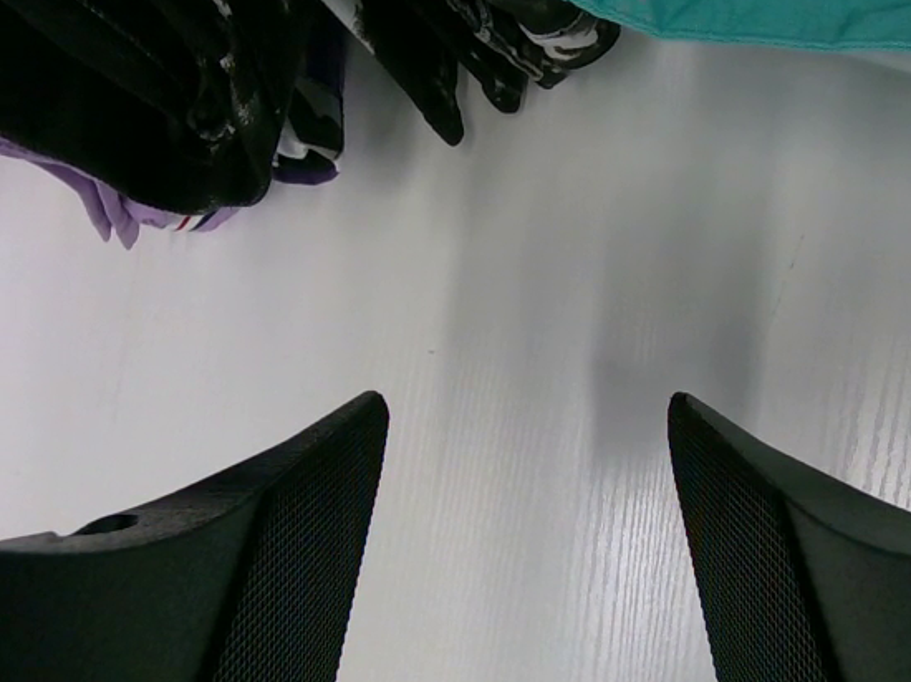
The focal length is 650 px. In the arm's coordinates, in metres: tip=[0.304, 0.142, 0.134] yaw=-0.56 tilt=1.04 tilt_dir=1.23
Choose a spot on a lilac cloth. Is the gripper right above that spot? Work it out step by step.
Lilac cloth: pixel (113, 214)
Spot straight below the gripper: (635, 401)
Gap right in the picture ≈ -0.209 m
Gap up in the picture ≈ 0.081 m
Picture right, in the arm's axes = (cos(yaw), sin(yaw)) = (cos(-0.56), sin(-0.56)) = (0.847, -0.531)
Picture up, in the arm's axes = (-sin(yaw), cos(yaw)) = (0.531, 0.847)
Move = gap right × picture right + gap up × picture up = -0.209 × (0.847, -0.531) + 0.081 × (0.531, 0.847) = (-0.134, 0.180) m
Goal = tip + move = (0.304, 0.142) + (-0.134, 0.180) = (0.170, 0.322) m
Length of the move = √((-0.134)² + 0.180²) = 0.224 m
Lined up (within 0.02 m)? 0.224 ≥ 0.02, so no
